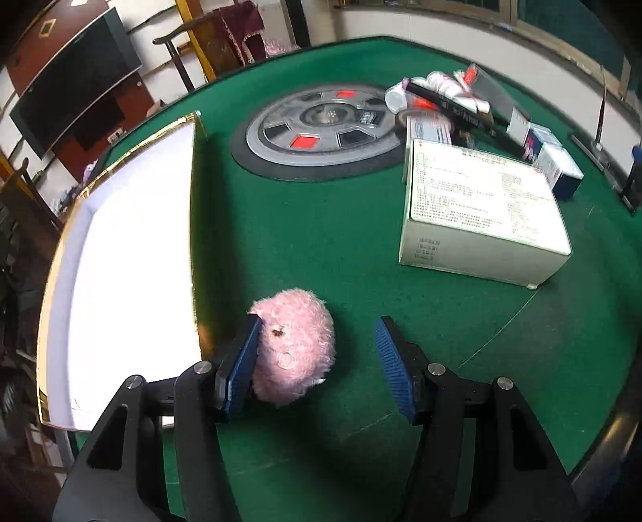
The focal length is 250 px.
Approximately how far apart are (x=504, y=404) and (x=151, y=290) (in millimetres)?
212

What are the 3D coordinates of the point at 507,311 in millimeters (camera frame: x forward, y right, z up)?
(113, 112, -29)

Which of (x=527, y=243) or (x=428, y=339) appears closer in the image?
(x=527, y=243)

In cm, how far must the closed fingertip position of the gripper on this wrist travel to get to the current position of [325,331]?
2.6

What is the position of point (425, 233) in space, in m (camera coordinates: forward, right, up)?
(0.108, 0.051, 0.014)

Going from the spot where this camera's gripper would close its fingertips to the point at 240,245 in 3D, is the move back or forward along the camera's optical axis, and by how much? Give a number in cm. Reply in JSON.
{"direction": "forward", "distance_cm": 3.9}

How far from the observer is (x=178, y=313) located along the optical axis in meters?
0.144

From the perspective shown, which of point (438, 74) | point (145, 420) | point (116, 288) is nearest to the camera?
point (145, 420)

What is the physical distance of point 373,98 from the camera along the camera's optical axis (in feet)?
0.825

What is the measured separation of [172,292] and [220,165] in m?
0.144

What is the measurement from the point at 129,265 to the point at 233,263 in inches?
4.11

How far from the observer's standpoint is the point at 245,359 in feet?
0.281

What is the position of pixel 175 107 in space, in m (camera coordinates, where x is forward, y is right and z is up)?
(0.414, -0.325, 0.355)

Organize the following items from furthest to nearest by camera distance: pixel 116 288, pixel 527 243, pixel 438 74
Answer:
pixel 438 74 > pixel 116 288 > pixel 527 243

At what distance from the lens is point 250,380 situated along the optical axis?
87 millimetres

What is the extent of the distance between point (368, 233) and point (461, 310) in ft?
0.245

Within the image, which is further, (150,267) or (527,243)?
(150,267)

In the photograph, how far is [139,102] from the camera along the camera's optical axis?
1.298 meters

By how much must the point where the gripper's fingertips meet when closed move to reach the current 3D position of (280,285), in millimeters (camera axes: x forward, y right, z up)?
(18, -22, 21)

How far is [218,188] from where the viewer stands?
0.207 m

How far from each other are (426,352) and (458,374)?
2.2cm

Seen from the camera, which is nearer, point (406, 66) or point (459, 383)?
point (459, 383)

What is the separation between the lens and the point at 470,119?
0.568 ft

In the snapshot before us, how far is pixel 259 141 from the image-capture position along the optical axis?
0.234 metres

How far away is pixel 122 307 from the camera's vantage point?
153mm

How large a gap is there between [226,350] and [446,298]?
0.379 feet

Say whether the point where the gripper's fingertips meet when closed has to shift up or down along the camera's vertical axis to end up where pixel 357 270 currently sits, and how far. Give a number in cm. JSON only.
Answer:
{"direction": "up", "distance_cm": 3.0}
